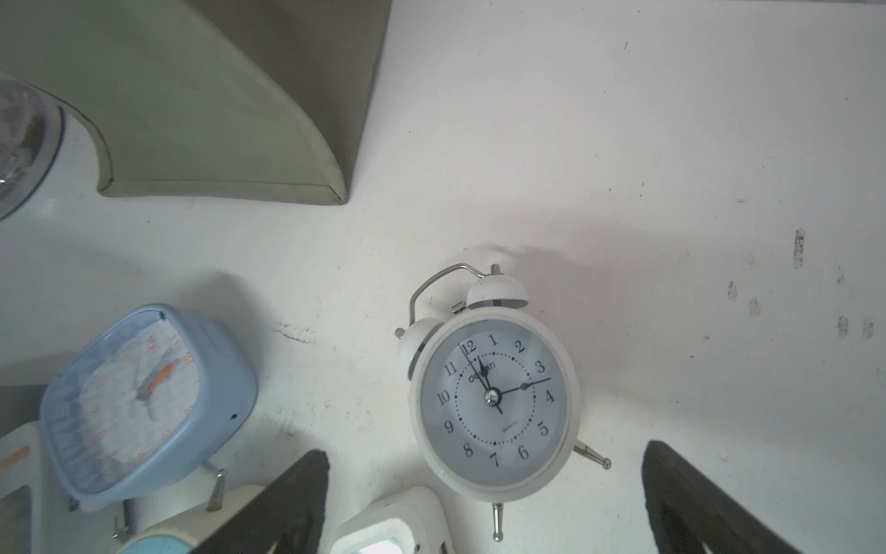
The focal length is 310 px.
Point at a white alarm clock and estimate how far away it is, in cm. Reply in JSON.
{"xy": [487, 364], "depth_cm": 14.0}
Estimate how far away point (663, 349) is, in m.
0.182
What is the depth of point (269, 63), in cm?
17.1
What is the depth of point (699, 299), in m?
0.187
